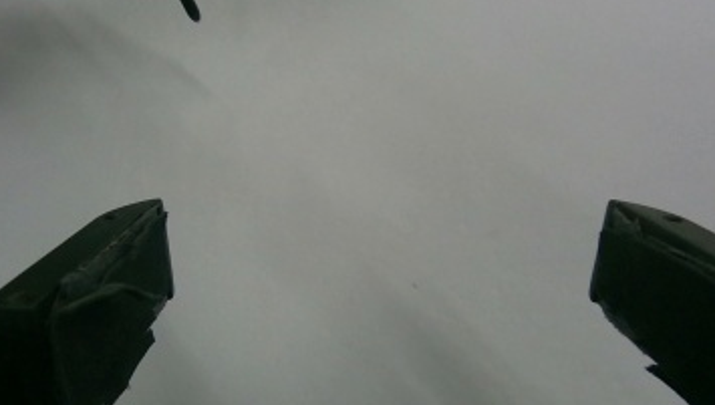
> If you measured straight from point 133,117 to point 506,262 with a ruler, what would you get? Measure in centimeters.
~19.7cm.
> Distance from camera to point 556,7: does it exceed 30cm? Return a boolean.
False
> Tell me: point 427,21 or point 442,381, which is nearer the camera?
Point 442,381.
